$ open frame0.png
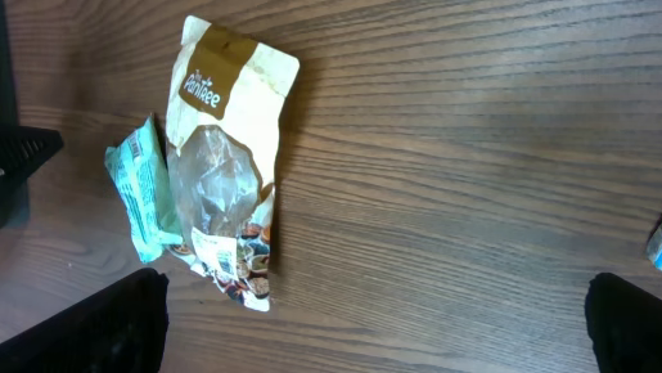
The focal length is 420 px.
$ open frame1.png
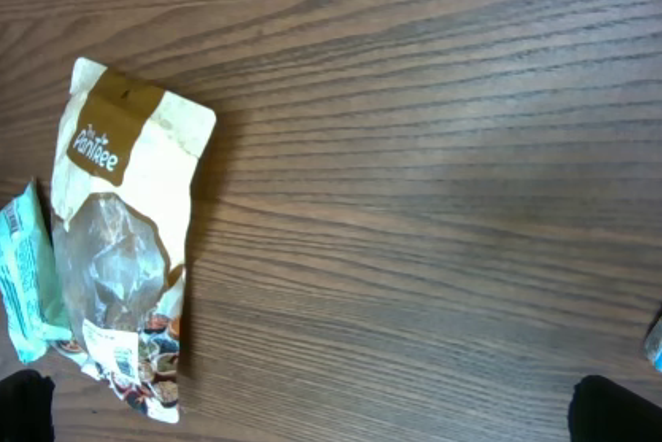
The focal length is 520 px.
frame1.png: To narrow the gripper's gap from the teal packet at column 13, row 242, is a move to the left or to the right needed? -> left
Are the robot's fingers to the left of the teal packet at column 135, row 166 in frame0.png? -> no
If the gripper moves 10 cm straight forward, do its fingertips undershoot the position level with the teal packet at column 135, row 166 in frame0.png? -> yes
